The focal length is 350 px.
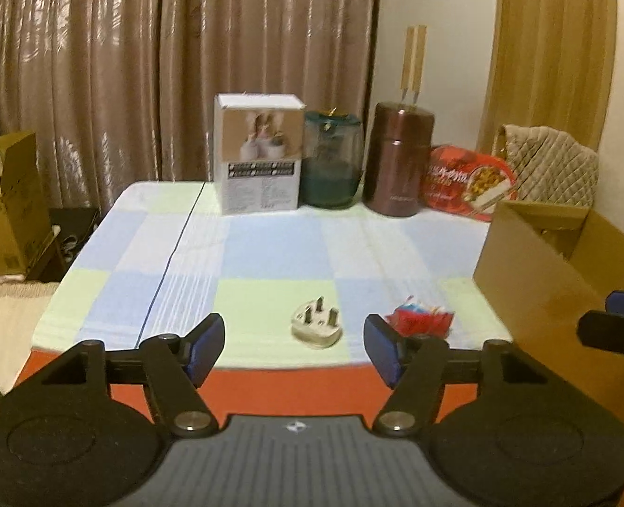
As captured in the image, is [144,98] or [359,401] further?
[144,98]

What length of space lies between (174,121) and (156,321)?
113.9 cm

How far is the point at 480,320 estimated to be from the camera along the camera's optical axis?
15.85 inches

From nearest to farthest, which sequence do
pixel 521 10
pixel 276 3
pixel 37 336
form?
1. pixel 37 336
2. pixel 521 10
3. pixel 276 3

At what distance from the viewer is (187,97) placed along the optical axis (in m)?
1.244

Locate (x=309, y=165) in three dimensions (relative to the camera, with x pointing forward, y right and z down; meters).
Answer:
(0.578, -0.003, -0.147)

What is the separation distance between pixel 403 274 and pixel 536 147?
53.4 cm

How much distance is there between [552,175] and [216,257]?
804 millimetres

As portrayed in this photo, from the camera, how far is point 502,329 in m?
0.387

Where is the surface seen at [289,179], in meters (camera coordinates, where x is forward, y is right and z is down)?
(0.570, -0.037, -0.122)

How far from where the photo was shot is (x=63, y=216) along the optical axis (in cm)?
133.0

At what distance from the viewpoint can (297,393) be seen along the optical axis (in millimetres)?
303

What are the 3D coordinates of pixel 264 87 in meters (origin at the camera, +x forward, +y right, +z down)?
(1.297, -0.189, -0.670)

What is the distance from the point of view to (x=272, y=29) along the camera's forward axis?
1.185 meters

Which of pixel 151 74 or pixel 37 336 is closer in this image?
pixel 37 336

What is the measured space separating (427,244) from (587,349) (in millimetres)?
330

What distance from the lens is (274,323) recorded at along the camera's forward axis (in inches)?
14.77

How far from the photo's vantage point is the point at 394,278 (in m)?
0.464

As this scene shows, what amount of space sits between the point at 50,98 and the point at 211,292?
1442mm

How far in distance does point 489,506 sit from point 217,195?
0.606 metres

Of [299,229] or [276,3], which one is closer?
[299,229]

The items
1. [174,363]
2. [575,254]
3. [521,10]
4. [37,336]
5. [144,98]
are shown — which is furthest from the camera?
[144,98]

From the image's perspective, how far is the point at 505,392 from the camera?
6.5 cm
